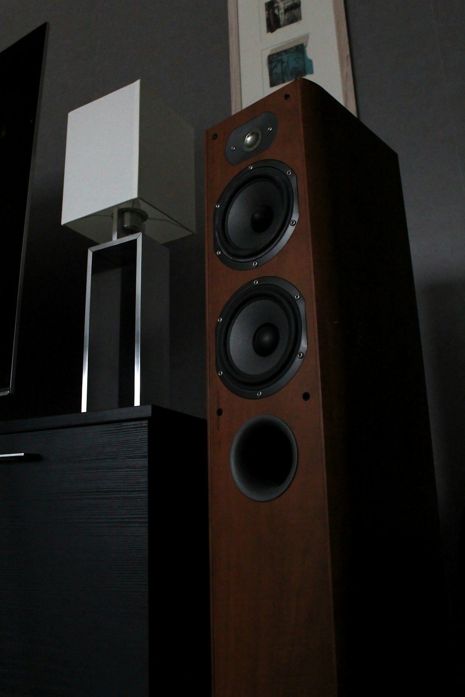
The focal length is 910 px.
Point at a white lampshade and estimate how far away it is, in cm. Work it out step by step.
Position in the image: (128, 165)
Edges: (116, 91), (146, 233)
Size in pixels = √((146 − 116)² + (233 − 91)²) = 145 px
Real size ≈ 26.9 cm
Distance = focal length × real size ÷ size in pixels = 910 × 26.9 ÷ 145 = 168.8 cm
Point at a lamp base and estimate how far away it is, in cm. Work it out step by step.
Position in the image: (127, 324)
Edges: (122, 406), (131, 235)
Size in pixels = √((131 − 122)² + (406 − 235)²) = 171 px
Real size ≈ 29.9 cm
Distance = focal length × real size ÷ size in pixels = 910 × 29.9 ÷ 171 = 159.1 cm
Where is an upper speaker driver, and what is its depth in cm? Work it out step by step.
Position in the image: (255, 214)
Edges: (231, 267), (279, 161)
Size in pixels = √((279 − 231)² + (267 − 161)²) = 116 px
Real size ≈ 16.4 cm
Distance = focal length × real size ÷ size in pixels = 910 × 16.4 ÷ 116 = 128.7 cm
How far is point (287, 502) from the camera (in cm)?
115.4
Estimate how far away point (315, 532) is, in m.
1.127
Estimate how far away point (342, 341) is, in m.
1.196
